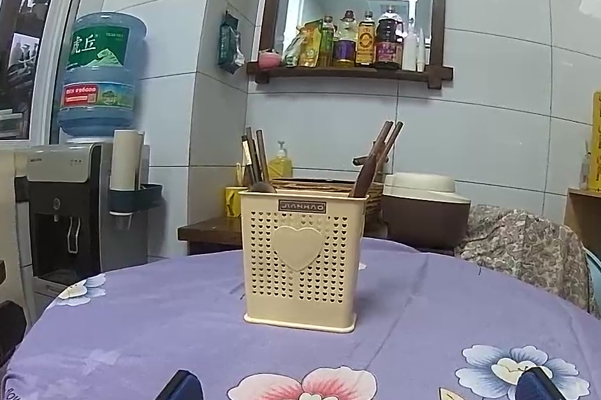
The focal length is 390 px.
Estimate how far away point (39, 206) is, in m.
0.88
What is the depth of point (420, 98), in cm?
135.1
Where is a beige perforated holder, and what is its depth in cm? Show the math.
Position in the image: (299, 241)
Edge pixels: (244, 255), (357, 265)
Size in pixels = √((357 − 244)² + (265 − 255)²) = 113 px
Physical size ≈ 13.0 cm
Depth = focal length × physical size / size in pixels = 390 × 13.0 / 113 = 44.9 cm
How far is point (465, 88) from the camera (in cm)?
132.1
